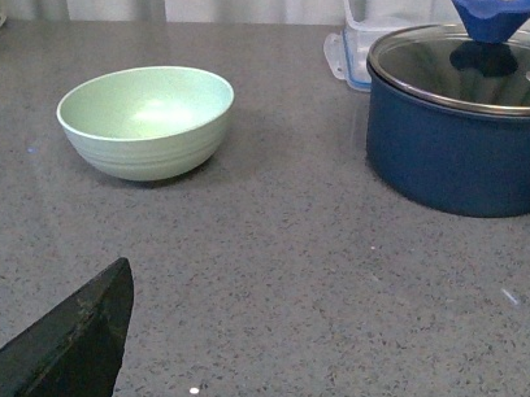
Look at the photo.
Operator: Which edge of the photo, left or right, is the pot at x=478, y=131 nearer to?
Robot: Right.
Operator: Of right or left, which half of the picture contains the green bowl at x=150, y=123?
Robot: Left.
